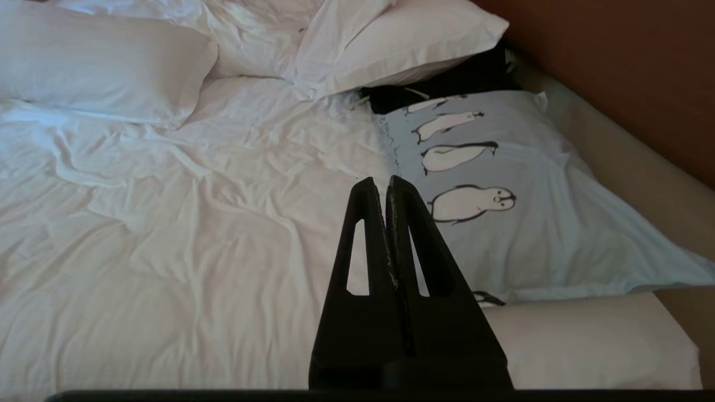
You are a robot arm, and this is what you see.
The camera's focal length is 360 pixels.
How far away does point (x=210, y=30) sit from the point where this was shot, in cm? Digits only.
117.5
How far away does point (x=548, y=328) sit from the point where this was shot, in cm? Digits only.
48.9
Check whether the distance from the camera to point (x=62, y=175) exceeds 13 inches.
yes
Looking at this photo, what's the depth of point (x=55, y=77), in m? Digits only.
0.964
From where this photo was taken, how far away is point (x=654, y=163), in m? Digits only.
0.636
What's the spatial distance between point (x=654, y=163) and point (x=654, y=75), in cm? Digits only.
15.6
